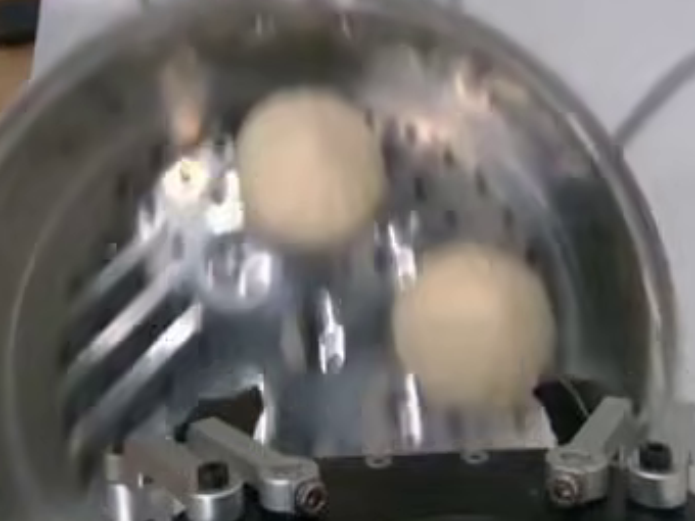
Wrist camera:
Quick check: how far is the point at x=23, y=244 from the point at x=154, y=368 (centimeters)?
Roughly 8.5 cm in a straight line.
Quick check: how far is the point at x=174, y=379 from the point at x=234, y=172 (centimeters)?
Roughly 10.8 cm in a straight line.
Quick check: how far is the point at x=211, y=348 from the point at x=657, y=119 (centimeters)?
Roughly 40.8 cm in a straight line.
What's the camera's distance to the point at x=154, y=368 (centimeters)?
Somewhere near 32.7 cm.
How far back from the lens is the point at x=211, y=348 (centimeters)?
33.1 cm or so.
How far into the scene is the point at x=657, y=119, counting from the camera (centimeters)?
Its depth is about 53.4 cm.
